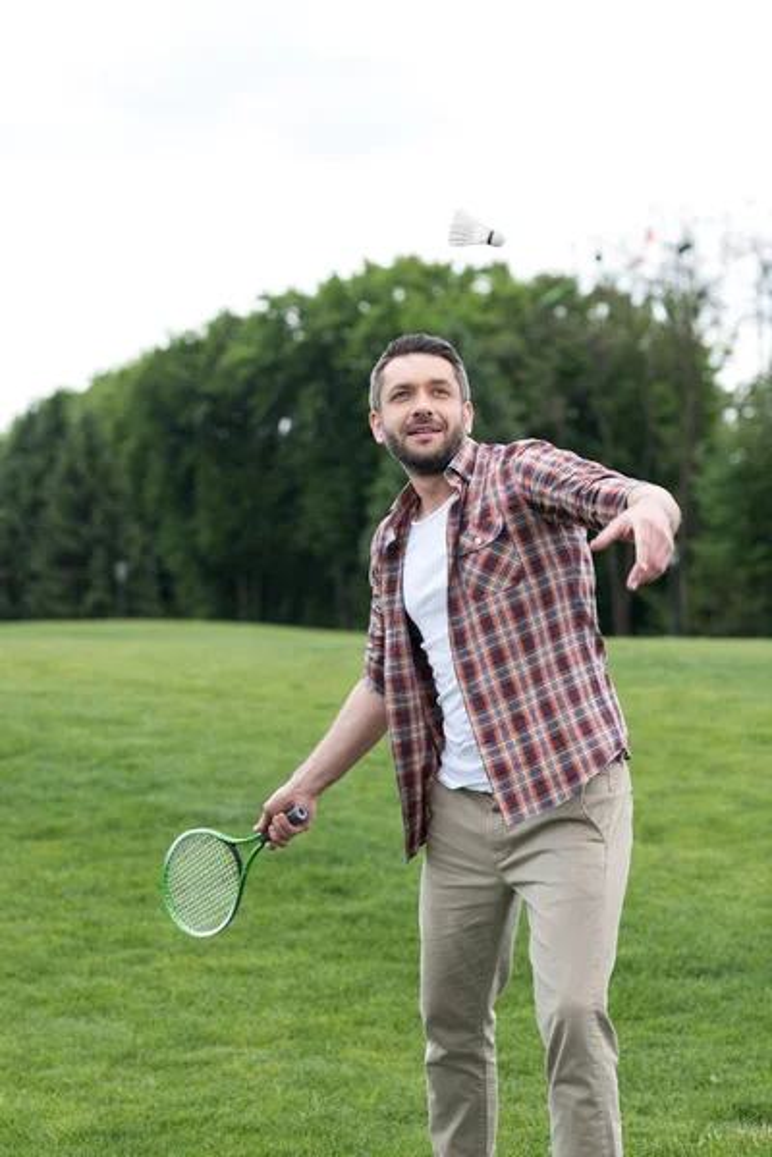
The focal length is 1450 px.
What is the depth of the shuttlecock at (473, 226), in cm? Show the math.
Edges: (447, 236), (505, 236)
True size: about 20.9 cm
Size in pixels = 505 - 447 = 58 px
Depth = focal length * true size / size in pixels = 1450 * 20.9 / 58 = 522.5 cm
